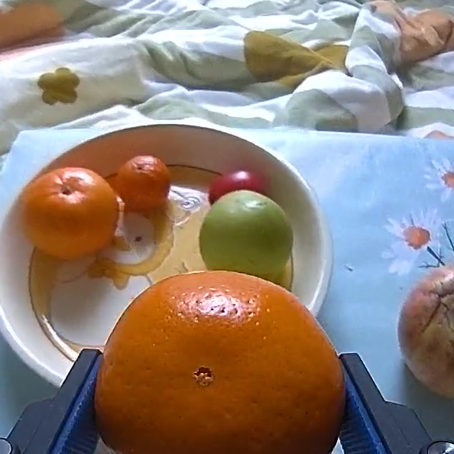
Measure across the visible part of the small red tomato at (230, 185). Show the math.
True span ~ 3.7 cm
Opposite edges: (209, 190), (265, 179)
Span in pixels = sqrt((265 - 209)**2 + (190 - 179)**2) = 57 px
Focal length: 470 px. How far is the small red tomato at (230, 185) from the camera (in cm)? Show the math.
Distance = focal length * true span / span in pixels = 470 * 3.7 / 57 = 30.5 cm
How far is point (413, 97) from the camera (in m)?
0.750
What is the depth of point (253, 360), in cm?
9.0
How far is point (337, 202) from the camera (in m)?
0.331
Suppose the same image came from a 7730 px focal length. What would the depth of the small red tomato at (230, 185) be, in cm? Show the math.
Distance = focal length * true span / span in pixels = 7730 * 3.7 / 57 = 501.8 cm
